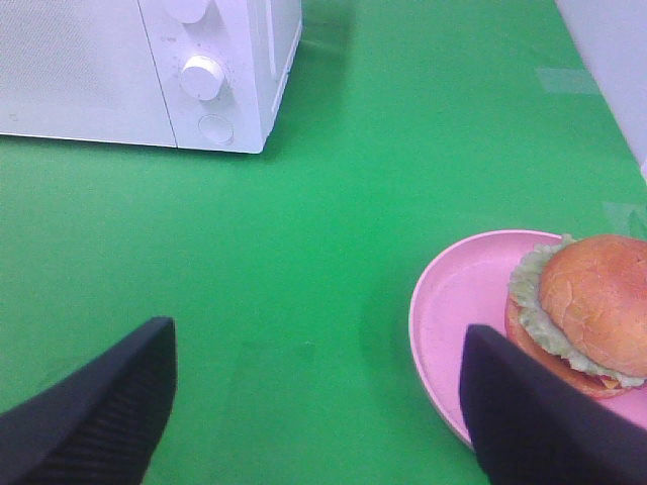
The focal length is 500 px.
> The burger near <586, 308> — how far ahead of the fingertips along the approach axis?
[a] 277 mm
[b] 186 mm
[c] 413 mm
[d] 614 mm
b
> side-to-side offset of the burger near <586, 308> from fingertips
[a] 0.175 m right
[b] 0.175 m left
a
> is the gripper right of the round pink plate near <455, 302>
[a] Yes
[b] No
b
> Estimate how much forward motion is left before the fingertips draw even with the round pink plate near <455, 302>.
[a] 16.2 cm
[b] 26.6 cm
b
